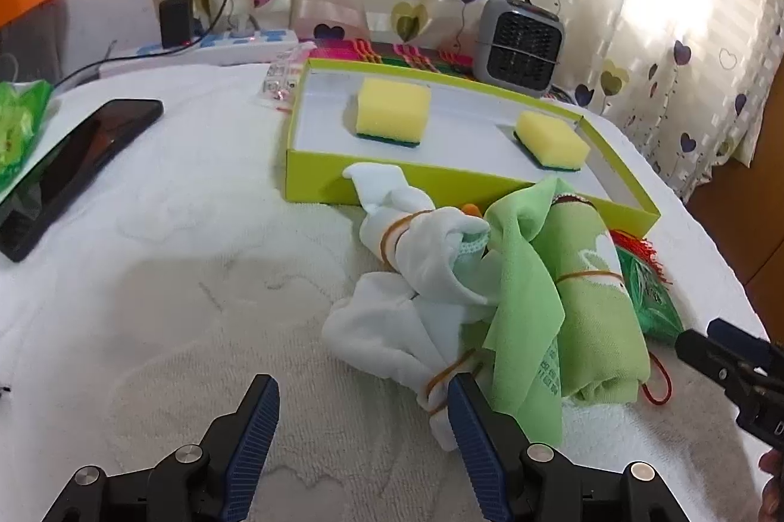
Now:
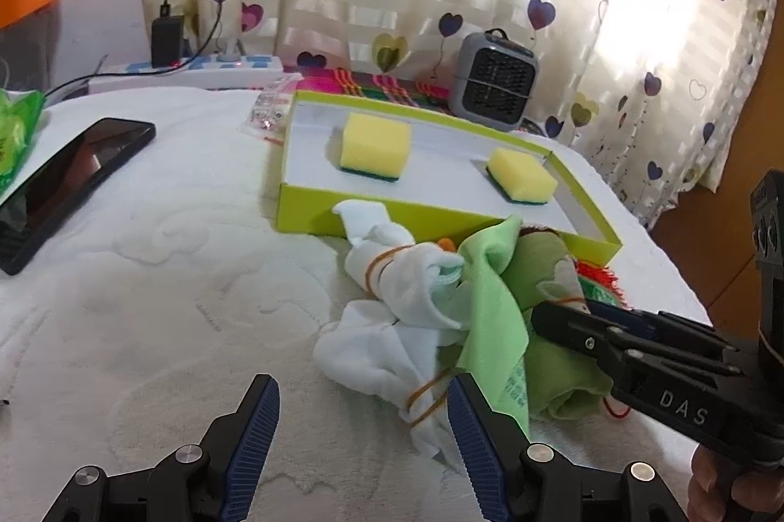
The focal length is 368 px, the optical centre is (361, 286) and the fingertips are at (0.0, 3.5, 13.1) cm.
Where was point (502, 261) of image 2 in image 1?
[533, 228]
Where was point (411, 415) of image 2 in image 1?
[430, 402]
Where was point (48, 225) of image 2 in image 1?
[52, 209]
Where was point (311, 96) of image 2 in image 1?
[324, 63]
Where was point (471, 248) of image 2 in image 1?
[499, 213]
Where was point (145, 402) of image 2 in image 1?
[141, 388]
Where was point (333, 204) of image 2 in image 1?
[343, 167]
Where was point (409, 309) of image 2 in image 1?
[428, 282]
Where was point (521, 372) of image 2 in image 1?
[555, 354]
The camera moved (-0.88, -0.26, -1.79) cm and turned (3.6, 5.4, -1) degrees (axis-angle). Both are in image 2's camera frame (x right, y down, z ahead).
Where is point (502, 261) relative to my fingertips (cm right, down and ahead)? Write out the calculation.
Same point in image 1: (533, 228)
Lens distortion: too large to triangulate
Depth ≈ 16.4 cm
Right of the camera ≈ 6.6 cm
Down from the camera ≈ -1.2 cm
From the fingertips = (right, down, depth) - fingertips = (6.6, -1.2, 16.4) - (0.0, 3.5, 13.1) = (6.6, -4.7, 3.3) cm
Would the fingertips close on that exact spot? no
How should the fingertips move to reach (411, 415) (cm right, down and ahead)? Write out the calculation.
Same point in image 1: (430, 402)
Lens distortion: small
With the camera's turn undone = (430, 402) rotated by (-3.6, -5.4, 1) degrees = (393, 427)
Shift in x = 393 - 411 = -18 px
Pixels from centre = 393 - 361 = 32 px
Depth = (focal length × move right - pixels from centre × move ahead) / shift = (368 × (-0.88) - 32 × (-1.79)) / (-18) = (-323.84 - (-57.28)) / (-18) = -266.56 / (-18) = 14.8 cm
Right of the camera ≈ 2.1 cm
Down from the camera ≈ 5.4 cm
From the fingertips = (right, down, depth) - fingertips = (2.1, 5.4, 14.8) - (0.0, 3.5, 13.1) = (2.1, 1.9, 1.7) cm
Would the fingertips close on that exact spot? no
